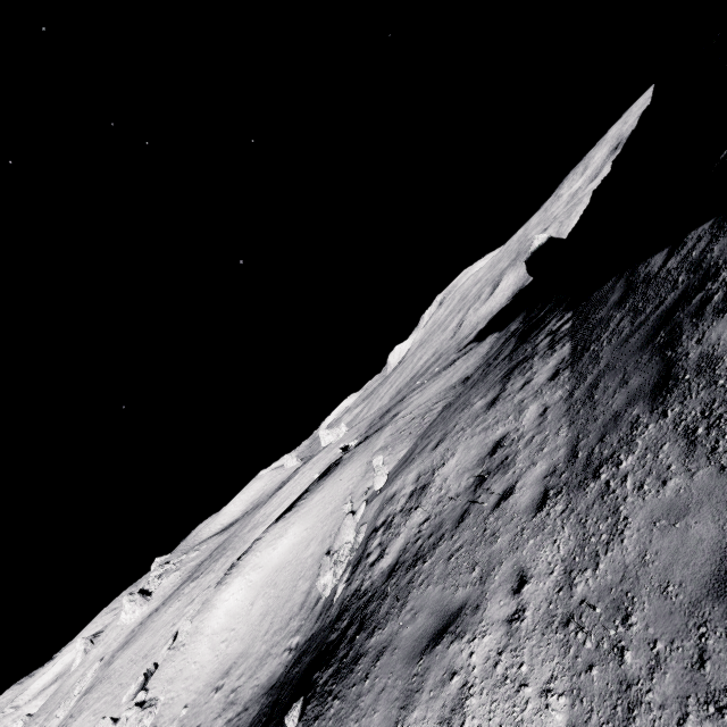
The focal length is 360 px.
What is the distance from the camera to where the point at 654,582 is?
3158 mm

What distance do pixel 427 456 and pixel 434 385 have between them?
1464 centimetres

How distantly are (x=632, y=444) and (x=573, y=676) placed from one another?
8.56 feet

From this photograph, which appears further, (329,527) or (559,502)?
(329,527)

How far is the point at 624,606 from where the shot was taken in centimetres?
327

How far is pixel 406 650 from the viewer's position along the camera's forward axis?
5.34 metres

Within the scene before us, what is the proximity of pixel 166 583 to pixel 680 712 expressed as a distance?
198ft

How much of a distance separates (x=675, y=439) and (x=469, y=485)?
15.0ft

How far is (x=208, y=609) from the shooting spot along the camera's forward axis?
17281 millimetres

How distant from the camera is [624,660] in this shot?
2979 mm

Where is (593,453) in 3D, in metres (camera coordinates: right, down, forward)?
(3.23, 1.27, 5.11)

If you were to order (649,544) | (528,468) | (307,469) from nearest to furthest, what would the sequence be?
(649,544) → (528,468) → (307,469)

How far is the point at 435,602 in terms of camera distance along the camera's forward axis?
567 cm

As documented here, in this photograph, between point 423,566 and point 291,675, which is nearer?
point 423,566

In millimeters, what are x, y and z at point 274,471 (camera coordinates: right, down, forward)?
(-16911, 20574, 68938)

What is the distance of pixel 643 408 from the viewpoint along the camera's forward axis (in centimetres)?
474

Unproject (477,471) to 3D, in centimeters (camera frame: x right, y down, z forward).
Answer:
(255, 242, 812)

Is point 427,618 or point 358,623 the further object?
point 358,623

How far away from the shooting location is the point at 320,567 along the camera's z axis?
1228 centimetres

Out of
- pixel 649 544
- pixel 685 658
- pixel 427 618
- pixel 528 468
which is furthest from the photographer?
pixel 528 468

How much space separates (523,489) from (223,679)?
45.3 ft

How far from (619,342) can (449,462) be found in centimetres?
475

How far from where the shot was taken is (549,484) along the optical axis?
5582 millimetres
